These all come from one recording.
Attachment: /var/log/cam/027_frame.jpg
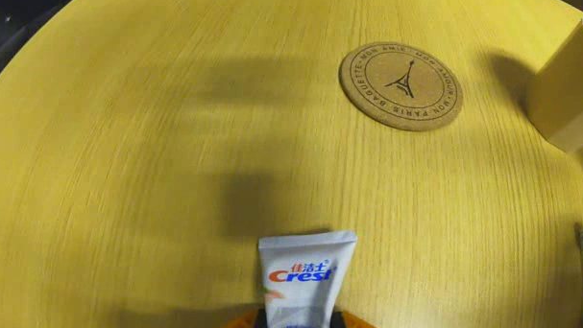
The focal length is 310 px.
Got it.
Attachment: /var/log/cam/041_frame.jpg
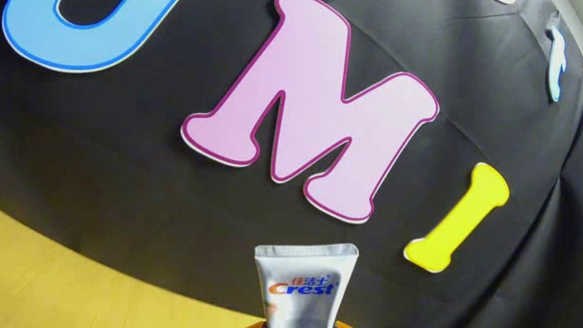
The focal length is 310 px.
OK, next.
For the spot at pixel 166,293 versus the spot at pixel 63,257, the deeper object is the spot at pixel 166,293.
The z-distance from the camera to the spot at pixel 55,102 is 36.5 cm.
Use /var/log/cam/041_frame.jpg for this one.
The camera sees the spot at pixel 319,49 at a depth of 43.9 cm.
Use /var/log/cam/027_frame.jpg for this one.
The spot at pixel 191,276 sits 14.3 cm from the camera.
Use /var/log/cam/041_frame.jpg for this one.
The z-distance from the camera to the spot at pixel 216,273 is 52.4 cm.
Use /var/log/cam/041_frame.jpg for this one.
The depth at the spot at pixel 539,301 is 58.5 cm.
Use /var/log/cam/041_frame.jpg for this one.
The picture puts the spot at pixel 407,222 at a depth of 58.9 cm.
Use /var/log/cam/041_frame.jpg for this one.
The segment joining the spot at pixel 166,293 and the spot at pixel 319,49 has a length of 55.6 cm.
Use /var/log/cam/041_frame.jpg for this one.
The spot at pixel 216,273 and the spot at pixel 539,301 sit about 88.4 cm from each other.
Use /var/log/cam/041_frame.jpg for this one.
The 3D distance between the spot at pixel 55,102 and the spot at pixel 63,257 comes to 30.5 cm.
